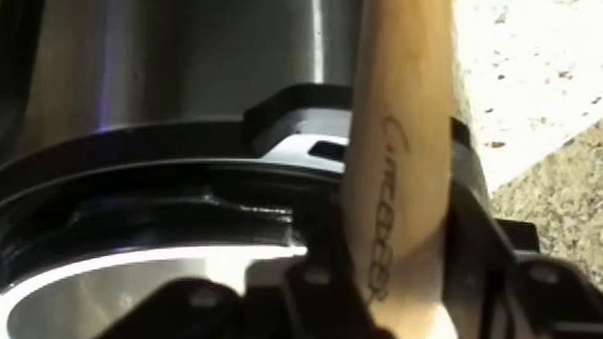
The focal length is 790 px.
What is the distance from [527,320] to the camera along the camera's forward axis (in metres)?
0.12

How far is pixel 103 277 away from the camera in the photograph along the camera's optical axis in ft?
1.22

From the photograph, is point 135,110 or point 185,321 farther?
point 135,110

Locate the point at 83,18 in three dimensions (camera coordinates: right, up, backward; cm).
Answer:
(-8.4, 5.8, -29.8)

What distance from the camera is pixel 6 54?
0.972ft

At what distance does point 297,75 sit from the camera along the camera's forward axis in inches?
11.02

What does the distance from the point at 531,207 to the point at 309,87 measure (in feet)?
1.33

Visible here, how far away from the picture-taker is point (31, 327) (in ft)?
1.12

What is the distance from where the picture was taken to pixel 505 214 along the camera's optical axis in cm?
62.7

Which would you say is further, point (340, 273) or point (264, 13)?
point (264, 13)

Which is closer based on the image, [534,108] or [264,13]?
[264,13]

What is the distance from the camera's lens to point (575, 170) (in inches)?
22.67

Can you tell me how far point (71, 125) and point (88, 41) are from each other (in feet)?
0.12

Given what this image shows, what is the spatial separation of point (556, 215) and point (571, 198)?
17 millimetres

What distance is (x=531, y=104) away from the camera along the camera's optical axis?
0.55 metres

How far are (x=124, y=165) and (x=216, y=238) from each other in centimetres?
3.8

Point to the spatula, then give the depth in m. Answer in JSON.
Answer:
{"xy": [409, 59], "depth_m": 0.159}

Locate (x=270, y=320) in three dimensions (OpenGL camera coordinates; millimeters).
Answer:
(-5, -24, -124)
